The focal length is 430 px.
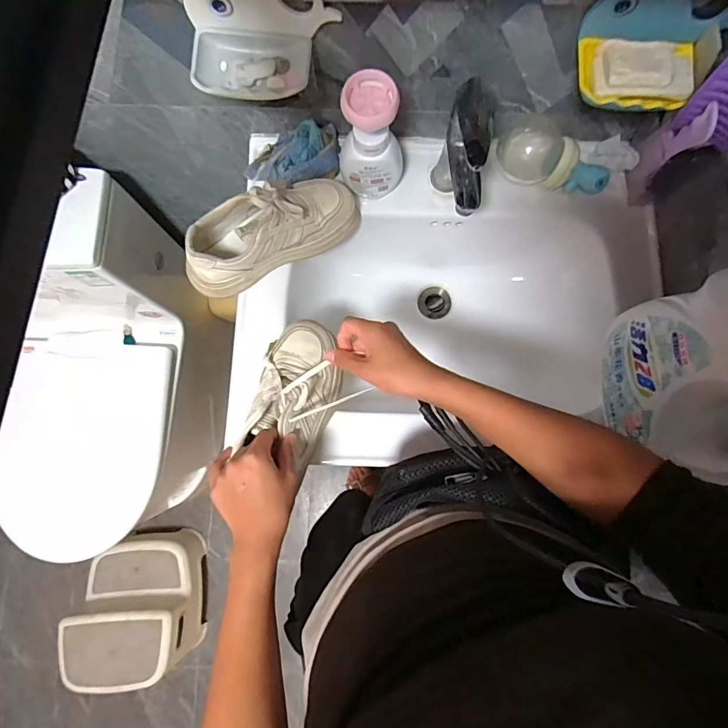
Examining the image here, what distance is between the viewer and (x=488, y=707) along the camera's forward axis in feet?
0.660

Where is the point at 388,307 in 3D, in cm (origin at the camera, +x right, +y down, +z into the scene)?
(4.2, -9.8, 74.8)

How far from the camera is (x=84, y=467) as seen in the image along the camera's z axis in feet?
2.896

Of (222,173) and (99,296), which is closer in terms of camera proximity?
(222,173)

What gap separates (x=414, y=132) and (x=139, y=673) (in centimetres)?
123.7

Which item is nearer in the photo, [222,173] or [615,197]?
[615,197]

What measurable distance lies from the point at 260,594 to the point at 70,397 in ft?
2.468

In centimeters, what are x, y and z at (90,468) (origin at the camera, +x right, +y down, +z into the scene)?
(-55.9, 21.5, 88.4)

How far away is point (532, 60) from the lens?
0.498 meters

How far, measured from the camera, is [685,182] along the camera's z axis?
1.796 feet

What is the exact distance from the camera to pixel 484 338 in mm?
704

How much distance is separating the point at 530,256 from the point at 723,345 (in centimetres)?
31.9

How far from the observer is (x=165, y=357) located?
897mm

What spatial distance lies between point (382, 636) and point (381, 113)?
499mm

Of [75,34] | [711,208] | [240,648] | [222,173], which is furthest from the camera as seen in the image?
[222,173]

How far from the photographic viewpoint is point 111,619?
1.015 metres

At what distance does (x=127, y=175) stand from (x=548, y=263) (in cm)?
70.0

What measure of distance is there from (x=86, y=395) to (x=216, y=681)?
2.441 feet

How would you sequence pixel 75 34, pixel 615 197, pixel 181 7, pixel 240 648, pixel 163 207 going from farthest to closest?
pixel 163 207 → pixel 615 197 → pixel 181 7 → pixel 240 648 → pixel 75 34

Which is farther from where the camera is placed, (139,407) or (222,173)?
(139,407)

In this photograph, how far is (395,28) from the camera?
0.468m

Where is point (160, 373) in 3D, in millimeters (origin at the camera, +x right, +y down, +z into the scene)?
(-422, 19, 896)

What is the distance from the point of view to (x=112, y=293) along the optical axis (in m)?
0.881
